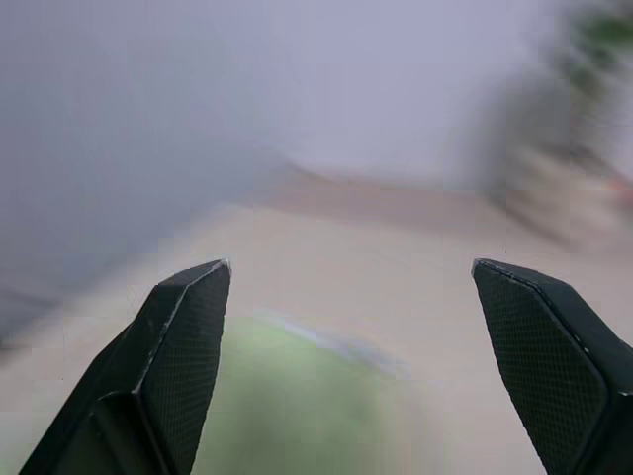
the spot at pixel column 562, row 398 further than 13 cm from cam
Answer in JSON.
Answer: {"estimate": false}
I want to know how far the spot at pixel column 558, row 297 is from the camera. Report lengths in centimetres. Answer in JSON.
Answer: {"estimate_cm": 7.2}
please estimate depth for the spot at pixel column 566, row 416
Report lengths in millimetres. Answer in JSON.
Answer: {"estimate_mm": 64}
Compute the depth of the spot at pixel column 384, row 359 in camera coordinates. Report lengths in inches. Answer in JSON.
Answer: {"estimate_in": 9.1}
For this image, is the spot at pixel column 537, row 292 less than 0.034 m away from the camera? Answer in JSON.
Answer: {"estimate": false}
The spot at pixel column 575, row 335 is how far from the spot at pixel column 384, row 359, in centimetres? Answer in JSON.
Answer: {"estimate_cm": 17.8}
